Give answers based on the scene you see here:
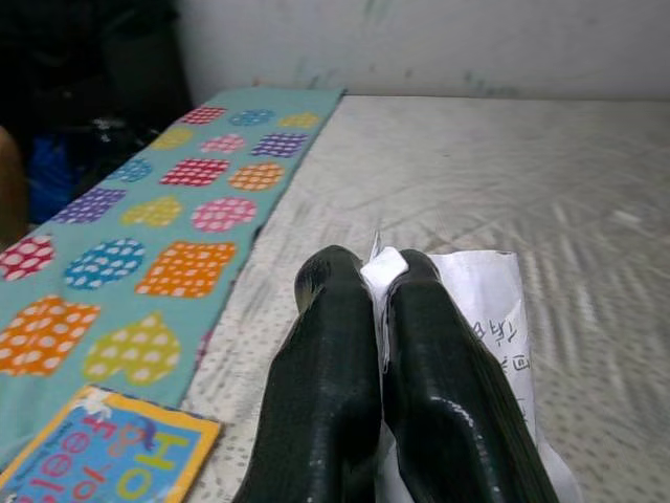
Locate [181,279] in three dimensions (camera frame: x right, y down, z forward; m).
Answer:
(-0.252, 0.053, 0.709)

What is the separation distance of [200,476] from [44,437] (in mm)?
185

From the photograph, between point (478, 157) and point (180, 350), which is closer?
point (180, 350)

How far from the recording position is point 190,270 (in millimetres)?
725

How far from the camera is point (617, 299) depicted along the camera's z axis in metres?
0.62

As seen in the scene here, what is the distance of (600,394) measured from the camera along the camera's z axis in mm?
497

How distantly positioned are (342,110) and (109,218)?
747mm

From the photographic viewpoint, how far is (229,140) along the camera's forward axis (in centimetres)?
115.6

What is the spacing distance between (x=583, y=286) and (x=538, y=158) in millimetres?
440

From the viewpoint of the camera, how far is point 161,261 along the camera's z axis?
75.2 centimetres

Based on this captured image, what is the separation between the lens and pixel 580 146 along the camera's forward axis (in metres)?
1.03

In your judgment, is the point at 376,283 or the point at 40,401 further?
the point at 40,401

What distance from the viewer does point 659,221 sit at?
0.77 m

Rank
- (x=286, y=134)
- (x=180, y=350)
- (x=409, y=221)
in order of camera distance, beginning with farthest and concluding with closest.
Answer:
(x=286, y=134) → (x=409, y=221) → (x=180, y=350)

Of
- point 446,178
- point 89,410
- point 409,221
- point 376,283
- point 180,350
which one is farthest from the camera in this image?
point 446,178

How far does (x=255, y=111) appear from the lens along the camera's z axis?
4.328 feet

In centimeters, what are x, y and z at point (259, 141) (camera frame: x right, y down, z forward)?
(-19.9, -28.2, 113.9)

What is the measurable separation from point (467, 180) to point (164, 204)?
25.62 inches

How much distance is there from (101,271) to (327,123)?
748mm

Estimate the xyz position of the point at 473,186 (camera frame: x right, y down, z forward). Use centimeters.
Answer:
(29.7, -13.1, 90.2)

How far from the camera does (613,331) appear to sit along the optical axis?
1.875ft

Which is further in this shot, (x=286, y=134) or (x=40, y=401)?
(x=286, y=134)

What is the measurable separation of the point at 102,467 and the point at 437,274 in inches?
19.84
